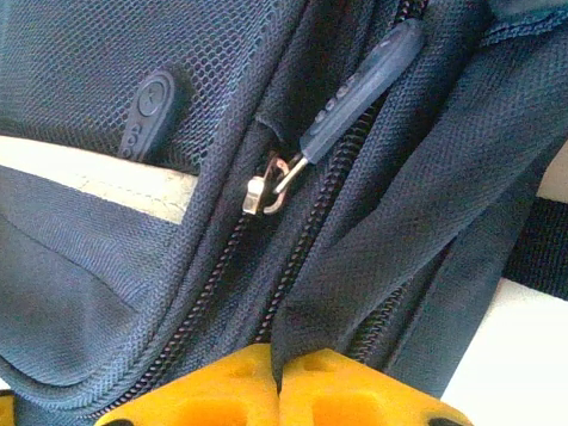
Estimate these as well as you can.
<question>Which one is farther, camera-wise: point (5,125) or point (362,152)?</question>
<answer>point (5,125)</answer>
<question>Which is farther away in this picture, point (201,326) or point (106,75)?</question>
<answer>point (106,75)</answer>
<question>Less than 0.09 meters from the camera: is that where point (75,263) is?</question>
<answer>no</answer>
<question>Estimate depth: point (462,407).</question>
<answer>0.139 meters</answer>
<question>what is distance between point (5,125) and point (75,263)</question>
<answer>0.068 meters</answer>
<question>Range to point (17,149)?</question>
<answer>0.153 meters</answer>
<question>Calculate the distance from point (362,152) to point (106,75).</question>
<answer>0.079 meters</answer>
